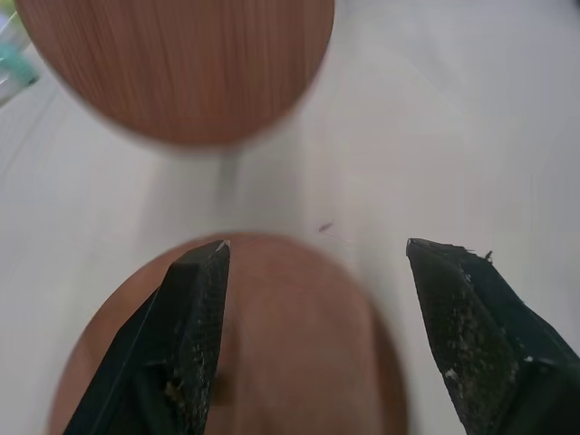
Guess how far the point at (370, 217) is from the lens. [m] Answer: around 0.175 meters
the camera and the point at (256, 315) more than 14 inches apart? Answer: no
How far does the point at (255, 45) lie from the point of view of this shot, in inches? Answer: around 4.4 inches
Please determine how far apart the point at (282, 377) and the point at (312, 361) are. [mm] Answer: around 12 millimeters
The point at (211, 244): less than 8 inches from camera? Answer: yes
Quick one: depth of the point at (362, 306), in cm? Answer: around 14.1 centimeters
